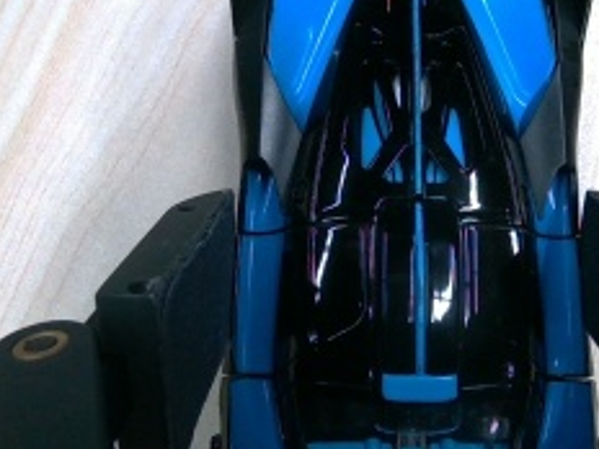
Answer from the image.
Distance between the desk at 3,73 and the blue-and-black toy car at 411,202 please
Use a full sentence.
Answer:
Measured point to point, the desk at 3,73 and the blue-and-black toy car at 411,202 are 11.0 cm apart.
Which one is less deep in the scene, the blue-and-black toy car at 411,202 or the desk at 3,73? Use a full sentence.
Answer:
The blue-and-black toy car at 411,202 and the desk at 3,73 differ in depth, and the closer of them is the blue-and-black toy car.
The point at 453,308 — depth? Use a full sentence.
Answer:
The image puts the point at 453,308 at a depth of 8.1 cm.
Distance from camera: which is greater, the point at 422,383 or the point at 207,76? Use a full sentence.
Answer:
Between the point at 207,76 and the point at 422,383, the one that lies farther from the camera is the point at 207,76.
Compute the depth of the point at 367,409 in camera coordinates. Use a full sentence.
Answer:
The camera sees the point at 367,409 at a depth of 8.4 cm.
